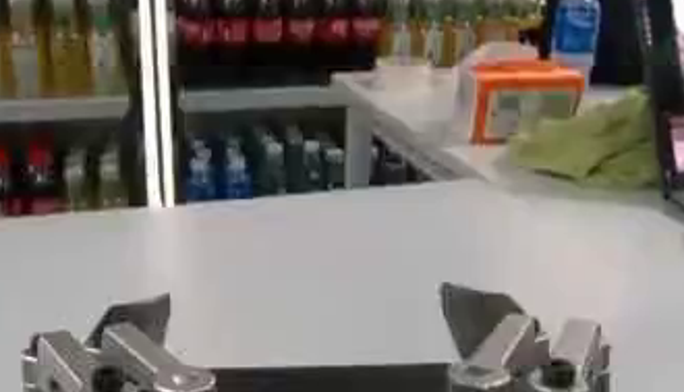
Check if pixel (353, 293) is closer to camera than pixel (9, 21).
Yes
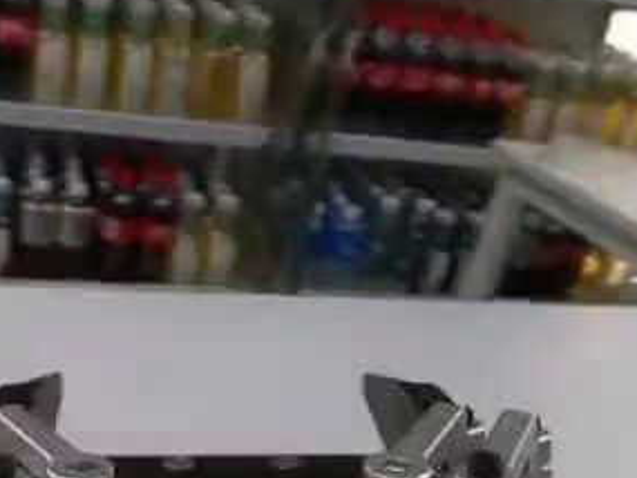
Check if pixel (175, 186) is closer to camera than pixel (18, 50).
No
